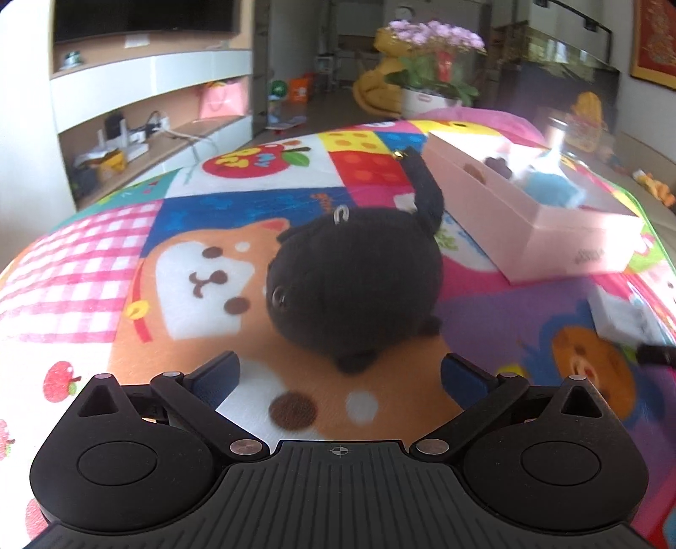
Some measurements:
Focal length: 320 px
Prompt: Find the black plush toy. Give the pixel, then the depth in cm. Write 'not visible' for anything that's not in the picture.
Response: (359, 292), 14 cm

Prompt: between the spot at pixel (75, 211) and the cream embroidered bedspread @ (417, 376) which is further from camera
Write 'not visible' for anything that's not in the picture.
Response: not visible

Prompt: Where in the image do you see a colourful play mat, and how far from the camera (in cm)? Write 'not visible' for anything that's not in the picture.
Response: (85, 270), 20 cm

